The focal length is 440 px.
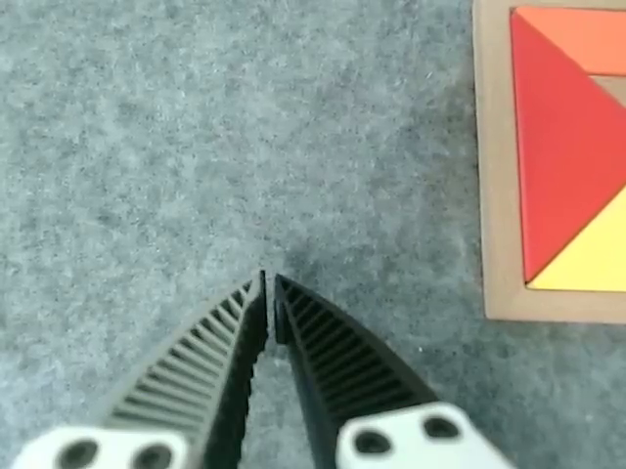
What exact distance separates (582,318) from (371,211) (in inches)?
2.92

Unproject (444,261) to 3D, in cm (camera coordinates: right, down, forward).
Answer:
(4.5, 0.9, 14.9)

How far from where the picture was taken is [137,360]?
0.148 m

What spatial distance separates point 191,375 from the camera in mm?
91

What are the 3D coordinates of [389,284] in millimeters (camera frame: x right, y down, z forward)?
(26, 17, 149)

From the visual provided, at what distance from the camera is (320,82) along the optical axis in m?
0.167

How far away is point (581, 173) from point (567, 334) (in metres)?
0.052

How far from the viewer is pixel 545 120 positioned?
0.491 feet

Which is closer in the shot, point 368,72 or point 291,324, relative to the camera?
point 291,324

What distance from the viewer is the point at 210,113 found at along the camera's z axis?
16.7 centimetres

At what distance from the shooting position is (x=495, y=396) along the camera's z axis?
13.9cm

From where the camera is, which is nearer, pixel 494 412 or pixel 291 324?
pixel 291 324

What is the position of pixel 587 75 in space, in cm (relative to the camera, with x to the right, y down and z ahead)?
(9.4, -5.5, 15.2)

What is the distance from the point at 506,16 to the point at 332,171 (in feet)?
0.277

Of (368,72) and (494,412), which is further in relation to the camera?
(368,72)

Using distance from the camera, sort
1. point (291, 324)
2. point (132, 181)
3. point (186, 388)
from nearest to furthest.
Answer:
1. point (186, 388)
2. point (291, 324)
3. point (132, 181)

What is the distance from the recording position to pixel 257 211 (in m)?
0.158

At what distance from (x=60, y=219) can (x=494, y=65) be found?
0.165 meters

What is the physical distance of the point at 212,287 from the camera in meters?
0.152

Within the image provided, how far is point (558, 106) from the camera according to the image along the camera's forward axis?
150mm

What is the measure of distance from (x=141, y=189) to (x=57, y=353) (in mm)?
63

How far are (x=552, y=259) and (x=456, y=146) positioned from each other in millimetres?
50

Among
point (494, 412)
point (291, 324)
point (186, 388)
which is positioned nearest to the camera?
point (186, 388)
